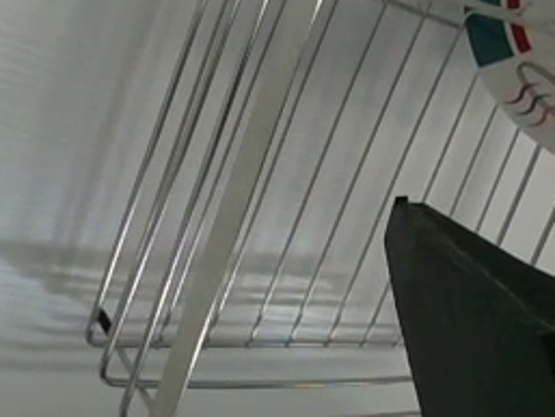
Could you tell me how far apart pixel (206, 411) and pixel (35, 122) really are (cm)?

21.9 centimeters

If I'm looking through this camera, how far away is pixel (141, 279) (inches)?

16.8 inches

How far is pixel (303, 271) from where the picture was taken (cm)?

49.6 centimeters

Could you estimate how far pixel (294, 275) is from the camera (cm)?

49.3 centimeters

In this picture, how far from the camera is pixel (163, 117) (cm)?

38.6 centimeters

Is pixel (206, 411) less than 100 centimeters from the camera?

yes

